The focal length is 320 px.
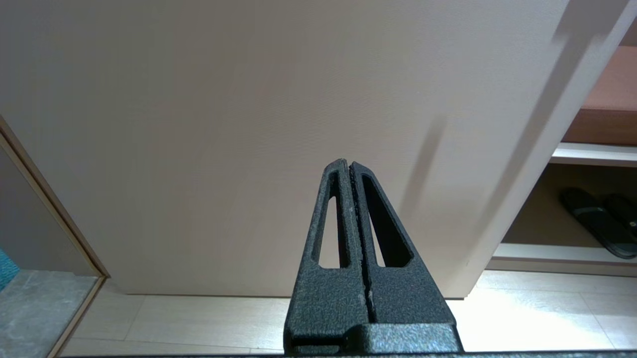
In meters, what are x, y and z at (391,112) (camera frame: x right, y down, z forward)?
(0.120, -0.117, 0.512)

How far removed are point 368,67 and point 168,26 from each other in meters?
0.280

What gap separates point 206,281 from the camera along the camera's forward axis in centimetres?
81.2

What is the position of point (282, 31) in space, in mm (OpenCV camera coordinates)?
(-46, -209, 434)

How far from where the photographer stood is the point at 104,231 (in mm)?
697

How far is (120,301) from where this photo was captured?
2.791 feet

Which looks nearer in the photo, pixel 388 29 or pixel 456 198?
pixel 388 29

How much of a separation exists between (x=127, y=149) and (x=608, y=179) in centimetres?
151.0

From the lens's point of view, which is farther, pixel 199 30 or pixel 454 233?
pixel 454 233

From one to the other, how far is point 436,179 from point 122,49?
550 mm

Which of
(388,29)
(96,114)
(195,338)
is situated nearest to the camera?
(388,29)

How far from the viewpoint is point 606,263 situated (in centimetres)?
91.6

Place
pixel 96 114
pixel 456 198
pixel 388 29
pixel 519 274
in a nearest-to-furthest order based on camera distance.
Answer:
pixel 388 29
pixel 96 114
pixel 456 198
pixel 519 274

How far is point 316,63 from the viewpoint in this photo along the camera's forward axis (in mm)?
463

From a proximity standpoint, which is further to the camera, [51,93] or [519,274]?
[519,274]

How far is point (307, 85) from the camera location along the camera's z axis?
1.588 feet

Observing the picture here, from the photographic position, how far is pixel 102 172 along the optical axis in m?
0.592

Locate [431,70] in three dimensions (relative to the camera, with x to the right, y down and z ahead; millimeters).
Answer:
(169, -169, 469)

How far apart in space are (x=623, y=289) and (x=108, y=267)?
1.403 m

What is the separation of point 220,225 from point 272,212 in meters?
0.121

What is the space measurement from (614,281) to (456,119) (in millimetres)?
866

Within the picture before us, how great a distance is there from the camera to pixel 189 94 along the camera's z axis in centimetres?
49.3

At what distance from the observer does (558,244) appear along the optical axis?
3.131ft
